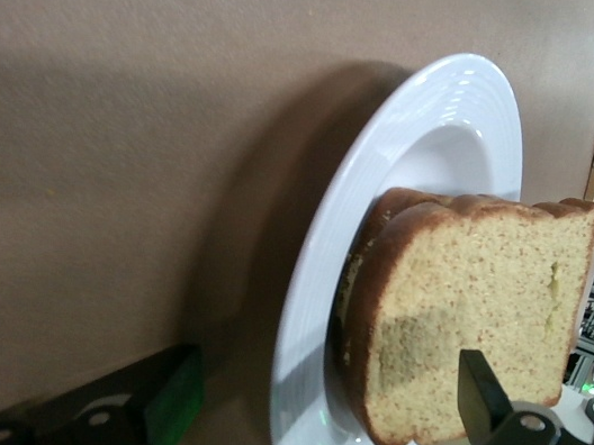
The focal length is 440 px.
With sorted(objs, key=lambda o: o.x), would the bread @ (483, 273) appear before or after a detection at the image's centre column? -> After
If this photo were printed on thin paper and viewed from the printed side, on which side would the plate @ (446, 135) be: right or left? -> Right
